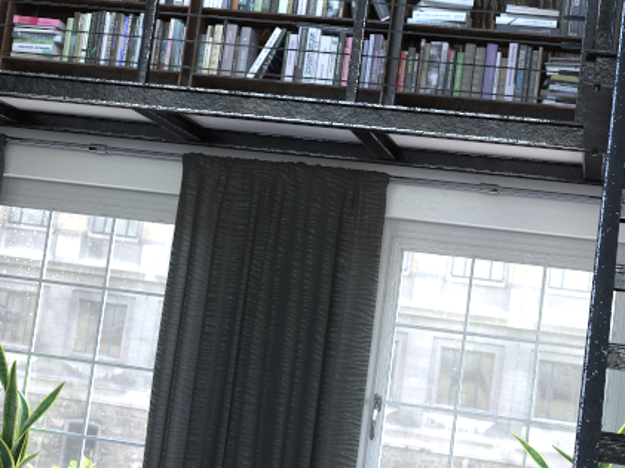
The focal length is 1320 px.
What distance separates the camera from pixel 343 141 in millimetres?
5777

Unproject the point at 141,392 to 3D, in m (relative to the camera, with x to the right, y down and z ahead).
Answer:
(-0.78, 0.73, 6.09)

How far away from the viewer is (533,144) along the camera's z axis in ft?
15.6

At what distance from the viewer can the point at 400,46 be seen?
5552 mm

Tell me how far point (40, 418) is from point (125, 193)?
1.11m

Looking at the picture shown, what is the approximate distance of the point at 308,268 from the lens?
5744 mm

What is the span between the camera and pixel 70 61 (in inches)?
230

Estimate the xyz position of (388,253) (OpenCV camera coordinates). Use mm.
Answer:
(340, 85, 5900)

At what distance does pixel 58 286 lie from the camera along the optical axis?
6.22 m

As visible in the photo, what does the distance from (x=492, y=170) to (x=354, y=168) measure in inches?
24.4

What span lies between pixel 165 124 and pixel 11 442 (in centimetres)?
165

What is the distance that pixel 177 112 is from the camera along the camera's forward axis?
5.07 metres

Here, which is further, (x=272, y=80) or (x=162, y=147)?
(x=162, y=147)

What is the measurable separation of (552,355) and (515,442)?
1.33ft

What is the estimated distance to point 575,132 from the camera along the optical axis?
15.5 ft

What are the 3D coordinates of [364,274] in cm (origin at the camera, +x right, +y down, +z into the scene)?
(22, 17, 568)

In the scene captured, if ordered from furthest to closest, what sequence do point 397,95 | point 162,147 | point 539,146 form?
1. point 162,147
2. point 397,95
3. point 539,146

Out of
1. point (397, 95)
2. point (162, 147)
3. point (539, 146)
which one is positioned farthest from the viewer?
point (162, 147)

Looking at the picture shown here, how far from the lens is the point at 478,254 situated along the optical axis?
229 inches

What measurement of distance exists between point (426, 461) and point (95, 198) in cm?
196

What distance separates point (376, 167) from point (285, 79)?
57 centimetres

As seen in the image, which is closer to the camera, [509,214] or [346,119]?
[346,119]

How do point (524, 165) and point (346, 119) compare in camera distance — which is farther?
point (524, 165)
